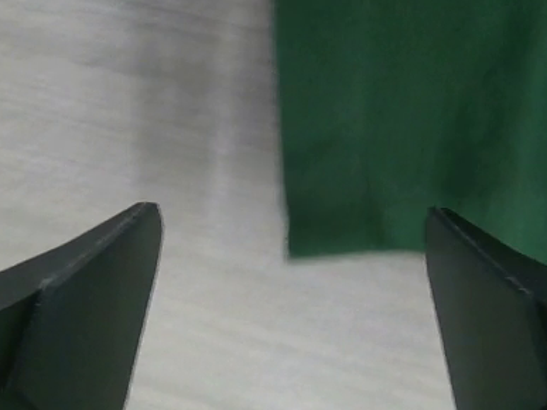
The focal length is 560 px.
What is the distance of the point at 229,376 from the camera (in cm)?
21.3

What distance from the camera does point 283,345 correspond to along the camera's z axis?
0.651 ft

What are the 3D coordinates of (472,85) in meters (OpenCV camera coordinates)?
(0.051, -0.030, 0.136)

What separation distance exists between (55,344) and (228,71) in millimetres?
86

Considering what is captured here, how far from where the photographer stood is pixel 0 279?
0.309ft

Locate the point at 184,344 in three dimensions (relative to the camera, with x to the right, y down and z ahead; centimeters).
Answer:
(-3.2, 5.0, 20.9)

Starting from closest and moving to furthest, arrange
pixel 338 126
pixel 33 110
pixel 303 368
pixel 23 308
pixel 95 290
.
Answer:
pixel 23 308, pixel 95 290, pixel 338 126, pixel 33 110, pixel 303 368

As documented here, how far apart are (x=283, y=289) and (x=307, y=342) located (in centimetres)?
2.4

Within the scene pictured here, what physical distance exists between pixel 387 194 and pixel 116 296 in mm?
79

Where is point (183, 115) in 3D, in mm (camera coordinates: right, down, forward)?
(-26, -26, 161)

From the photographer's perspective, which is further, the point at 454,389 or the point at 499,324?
the point at 454,389

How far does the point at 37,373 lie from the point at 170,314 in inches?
4.68

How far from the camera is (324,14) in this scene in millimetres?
135

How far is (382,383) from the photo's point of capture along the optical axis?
0.647 feet

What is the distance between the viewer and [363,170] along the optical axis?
0.156 meters

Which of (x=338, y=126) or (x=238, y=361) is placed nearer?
(x=338, y=126)

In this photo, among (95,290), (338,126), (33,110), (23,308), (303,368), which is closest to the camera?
(23,308)

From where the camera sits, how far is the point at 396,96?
0.143 m

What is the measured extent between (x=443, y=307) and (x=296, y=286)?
2.45 inches

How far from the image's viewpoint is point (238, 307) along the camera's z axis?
7.64 inches

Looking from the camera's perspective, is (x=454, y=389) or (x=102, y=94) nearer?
(x=454, y=389)

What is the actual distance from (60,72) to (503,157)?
0.421 feet

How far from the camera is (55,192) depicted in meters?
0.186
